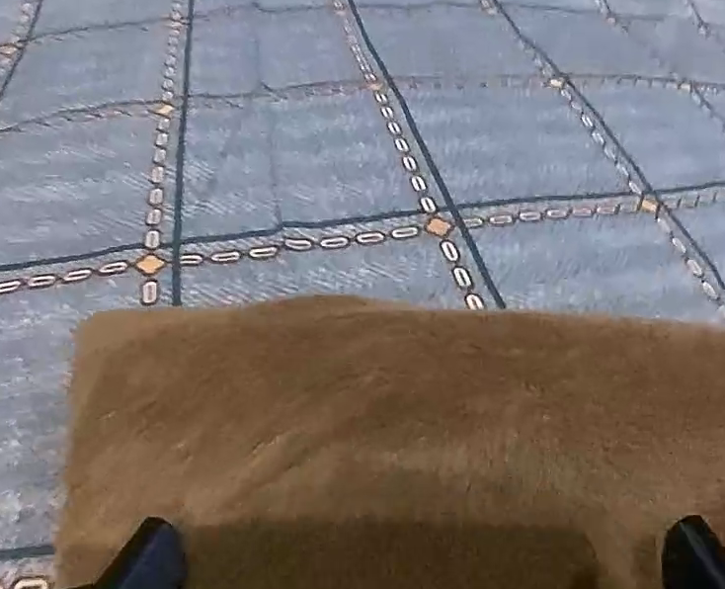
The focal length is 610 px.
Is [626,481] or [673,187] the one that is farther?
[673,187]

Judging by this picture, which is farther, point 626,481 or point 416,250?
point 416,250

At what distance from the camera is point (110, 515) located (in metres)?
0.115

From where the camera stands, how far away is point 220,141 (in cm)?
30.5

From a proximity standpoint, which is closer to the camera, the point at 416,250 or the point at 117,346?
the point at 117,346

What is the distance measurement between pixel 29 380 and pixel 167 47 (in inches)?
10.43

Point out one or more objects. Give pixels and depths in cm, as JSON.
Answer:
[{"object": "brown fleece pants", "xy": [483, 459], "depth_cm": 10.9}, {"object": "blue quilted bedspread", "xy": [325, 143], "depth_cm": 31.0}]

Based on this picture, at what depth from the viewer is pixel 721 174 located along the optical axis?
0.342 metres

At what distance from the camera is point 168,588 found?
0.089 metres

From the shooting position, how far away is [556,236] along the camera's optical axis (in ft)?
0.917

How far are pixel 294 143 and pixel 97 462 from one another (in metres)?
0.216

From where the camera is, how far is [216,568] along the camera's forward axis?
99mm

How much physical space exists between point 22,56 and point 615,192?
404 mm

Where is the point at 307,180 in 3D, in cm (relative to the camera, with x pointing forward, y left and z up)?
(28.8, 2.7, 5.5)

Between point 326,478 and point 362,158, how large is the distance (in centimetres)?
22.0

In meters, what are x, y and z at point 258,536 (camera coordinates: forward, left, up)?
(0.103, 0.020, -0.043)

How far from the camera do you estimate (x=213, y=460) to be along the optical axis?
0.117 meters

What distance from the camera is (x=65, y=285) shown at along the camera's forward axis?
0.230m
